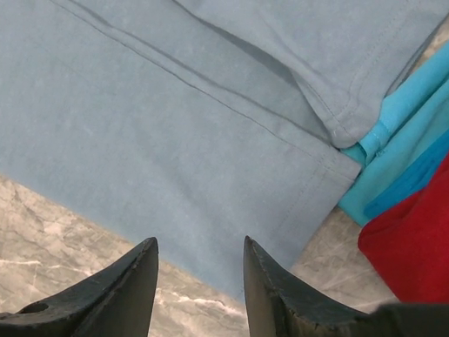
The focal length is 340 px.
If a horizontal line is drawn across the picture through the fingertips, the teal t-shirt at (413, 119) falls above it.
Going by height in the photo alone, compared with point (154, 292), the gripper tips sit higher.
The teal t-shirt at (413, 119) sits 0.149 meters from the gripper's fingertips.
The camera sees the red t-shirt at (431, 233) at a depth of 0.163 meters.
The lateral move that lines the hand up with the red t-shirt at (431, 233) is 0.111 meters to the right.
